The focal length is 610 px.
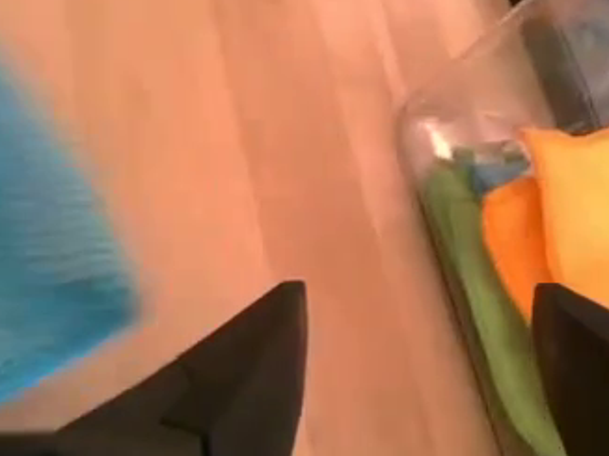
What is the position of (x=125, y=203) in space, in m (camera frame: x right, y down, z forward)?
(-0.043, -0.006, 0.152)

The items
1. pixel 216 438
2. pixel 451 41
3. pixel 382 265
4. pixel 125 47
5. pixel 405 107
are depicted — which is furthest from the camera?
pixel 451 41

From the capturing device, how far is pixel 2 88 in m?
0.142

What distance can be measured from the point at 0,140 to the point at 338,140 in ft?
0.370

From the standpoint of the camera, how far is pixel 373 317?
0.195 meters

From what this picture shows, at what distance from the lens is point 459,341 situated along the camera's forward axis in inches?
8.68

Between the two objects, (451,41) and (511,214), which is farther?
(451,41)

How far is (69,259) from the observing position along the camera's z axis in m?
0.137

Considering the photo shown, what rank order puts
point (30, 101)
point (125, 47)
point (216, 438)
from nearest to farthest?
point (216, 438), point (30, 101), point (125, 47)

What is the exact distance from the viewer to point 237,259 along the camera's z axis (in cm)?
16.8

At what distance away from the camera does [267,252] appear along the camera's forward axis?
17.6 cm

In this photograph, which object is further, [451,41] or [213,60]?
[451,41]

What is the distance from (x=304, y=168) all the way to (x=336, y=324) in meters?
0.053

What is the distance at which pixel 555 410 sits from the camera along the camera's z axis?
9.0 cm

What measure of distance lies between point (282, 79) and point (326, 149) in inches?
1.13

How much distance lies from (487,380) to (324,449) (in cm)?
8.7

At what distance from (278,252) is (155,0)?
3.30 inches

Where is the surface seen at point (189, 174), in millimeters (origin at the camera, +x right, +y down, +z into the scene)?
(-31, -15, 168)

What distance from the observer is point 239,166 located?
181mm

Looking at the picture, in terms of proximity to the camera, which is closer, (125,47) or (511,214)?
(125,47)

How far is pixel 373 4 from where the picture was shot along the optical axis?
0.272 m

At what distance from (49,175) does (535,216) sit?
0.164 metres

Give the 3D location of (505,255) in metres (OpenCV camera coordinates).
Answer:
(0.074, 0.010, 0.218)
